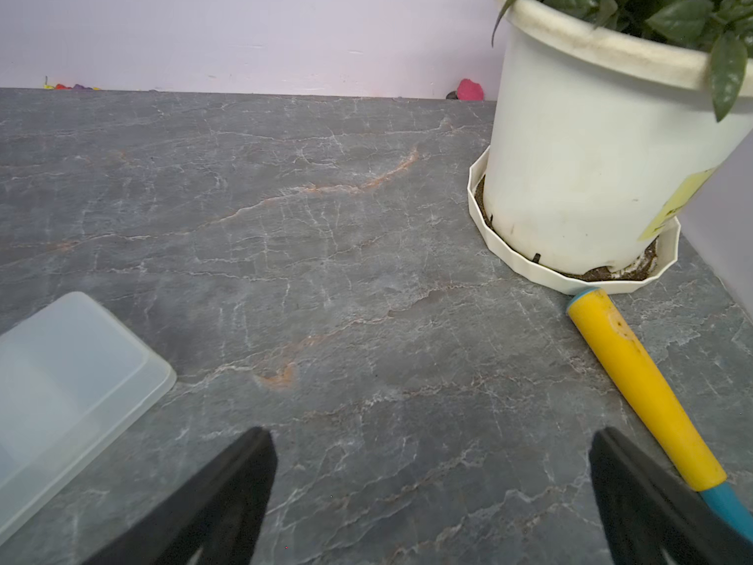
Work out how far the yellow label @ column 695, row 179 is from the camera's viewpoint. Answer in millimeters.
176 mm
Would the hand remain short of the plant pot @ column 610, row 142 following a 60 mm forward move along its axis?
yes
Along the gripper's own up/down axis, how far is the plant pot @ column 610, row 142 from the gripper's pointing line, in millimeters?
up: 63 mm
